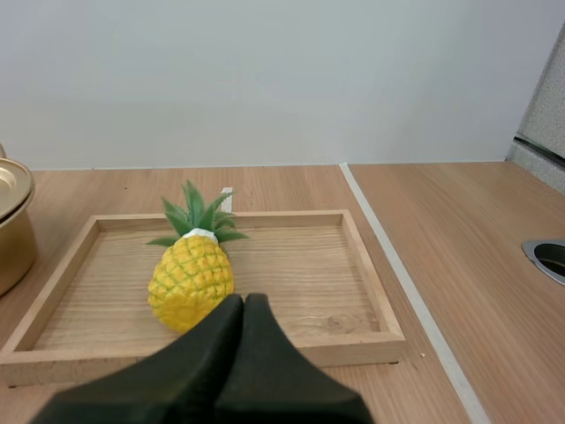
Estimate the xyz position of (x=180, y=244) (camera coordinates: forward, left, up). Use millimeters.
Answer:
(240, 73, -20)

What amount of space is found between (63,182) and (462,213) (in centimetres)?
49.2

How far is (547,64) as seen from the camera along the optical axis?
0.445 meters

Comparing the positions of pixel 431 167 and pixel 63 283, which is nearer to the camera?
pixel 63 283

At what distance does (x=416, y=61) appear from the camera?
1.396 ft

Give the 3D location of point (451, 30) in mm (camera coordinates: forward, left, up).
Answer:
(410, -202, 224)

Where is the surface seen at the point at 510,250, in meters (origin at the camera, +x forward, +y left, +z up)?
(0.341, -0.227, -0.035)

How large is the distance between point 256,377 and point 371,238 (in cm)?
30.6

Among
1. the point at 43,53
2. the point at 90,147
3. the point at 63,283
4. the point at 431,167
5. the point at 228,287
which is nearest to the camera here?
the point at 228,287

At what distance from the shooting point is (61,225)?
358mm

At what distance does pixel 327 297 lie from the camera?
0.276 m

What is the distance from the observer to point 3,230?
0.833 ft

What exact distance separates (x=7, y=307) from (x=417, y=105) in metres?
0.492

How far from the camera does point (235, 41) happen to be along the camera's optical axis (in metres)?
0.391

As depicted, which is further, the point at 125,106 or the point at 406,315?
the point at 125,106

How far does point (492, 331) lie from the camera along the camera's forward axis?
10.24 inches

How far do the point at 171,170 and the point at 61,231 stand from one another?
6.25 inches

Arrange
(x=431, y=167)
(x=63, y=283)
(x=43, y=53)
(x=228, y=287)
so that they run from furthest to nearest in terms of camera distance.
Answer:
(x=431, y=167), (x=43, y=53), (x=63, y=283), (x=228, y=287)

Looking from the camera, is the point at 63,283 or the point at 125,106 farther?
the point at 125,106

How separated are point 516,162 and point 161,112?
0.511 m

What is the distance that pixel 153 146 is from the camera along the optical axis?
17.80 inches

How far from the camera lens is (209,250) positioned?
0.784 feet

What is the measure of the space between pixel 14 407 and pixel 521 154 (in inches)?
24.60
